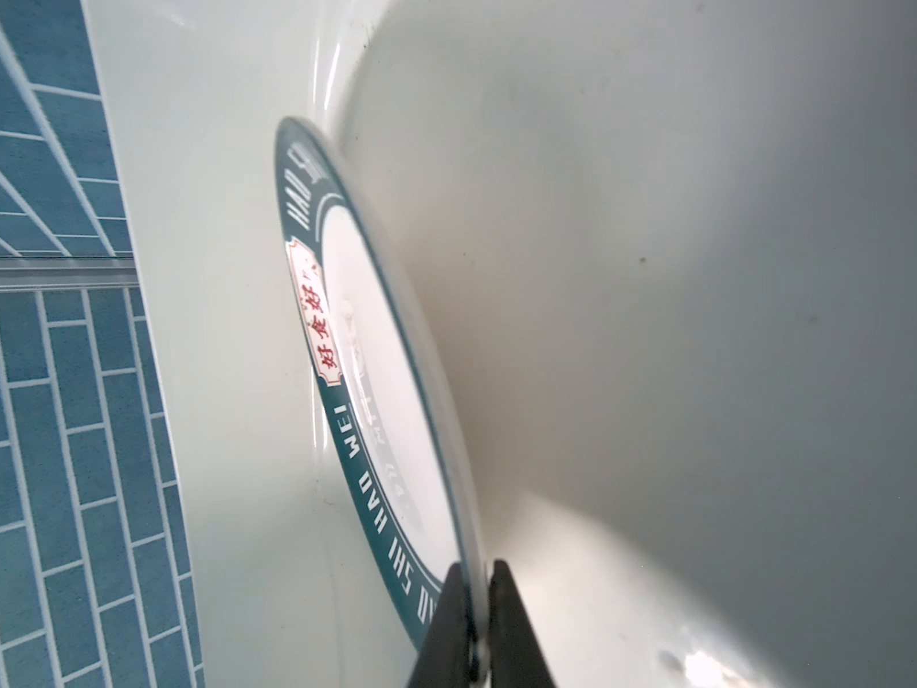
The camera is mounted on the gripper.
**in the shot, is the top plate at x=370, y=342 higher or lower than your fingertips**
higher

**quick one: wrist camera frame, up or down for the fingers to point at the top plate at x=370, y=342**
up

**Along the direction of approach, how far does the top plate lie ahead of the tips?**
6.4 centimeters

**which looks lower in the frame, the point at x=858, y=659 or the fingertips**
the point at x=858, y=659

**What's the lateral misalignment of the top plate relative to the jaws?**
left by 3.5 centimeters

